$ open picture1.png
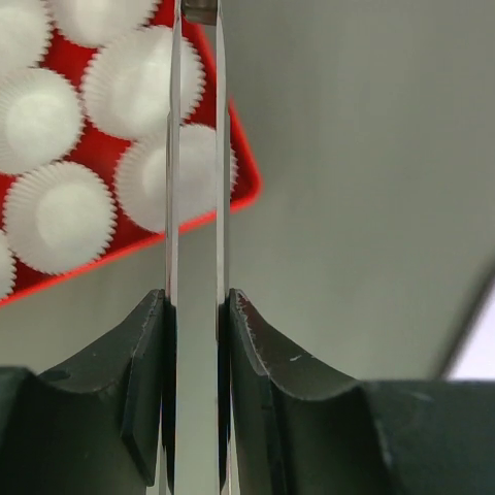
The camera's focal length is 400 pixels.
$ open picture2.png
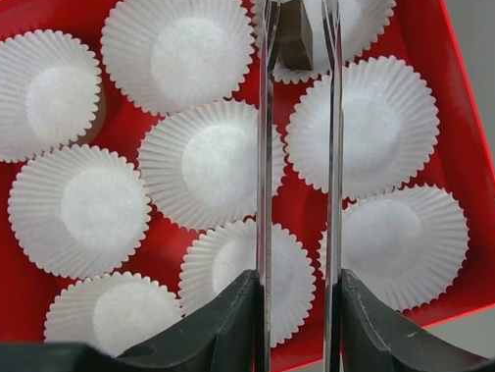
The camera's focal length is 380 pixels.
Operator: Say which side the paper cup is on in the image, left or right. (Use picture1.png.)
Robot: left
